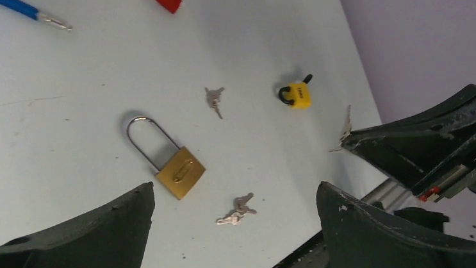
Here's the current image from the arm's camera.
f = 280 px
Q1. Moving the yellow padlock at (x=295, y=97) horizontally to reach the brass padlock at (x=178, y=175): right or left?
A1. left

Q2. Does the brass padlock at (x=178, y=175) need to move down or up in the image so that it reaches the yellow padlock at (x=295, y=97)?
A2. up

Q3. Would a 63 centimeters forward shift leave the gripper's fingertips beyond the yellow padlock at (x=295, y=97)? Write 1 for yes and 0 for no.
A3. 1

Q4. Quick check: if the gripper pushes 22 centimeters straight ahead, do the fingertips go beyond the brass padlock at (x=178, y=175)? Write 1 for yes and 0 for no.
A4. 1

